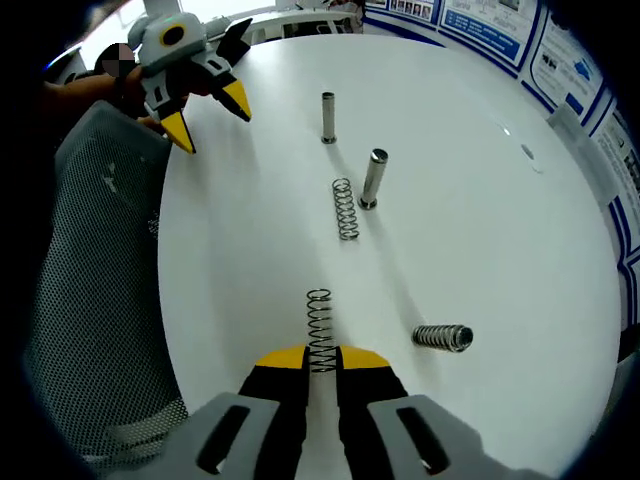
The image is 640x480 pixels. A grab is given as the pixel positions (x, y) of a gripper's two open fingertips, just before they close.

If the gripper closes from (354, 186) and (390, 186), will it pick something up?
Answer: Yes

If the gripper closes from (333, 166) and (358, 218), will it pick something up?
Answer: No

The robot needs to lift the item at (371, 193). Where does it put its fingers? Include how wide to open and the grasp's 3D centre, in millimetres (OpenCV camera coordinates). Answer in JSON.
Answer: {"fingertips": [[355, 174], [389, 190]], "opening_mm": 29, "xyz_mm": [36, -48, 150]}

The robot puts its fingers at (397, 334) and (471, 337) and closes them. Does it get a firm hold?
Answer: Yes

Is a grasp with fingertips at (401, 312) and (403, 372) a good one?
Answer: No

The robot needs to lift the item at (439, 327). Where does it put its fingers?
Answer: [[427, 384], [443, 291]]

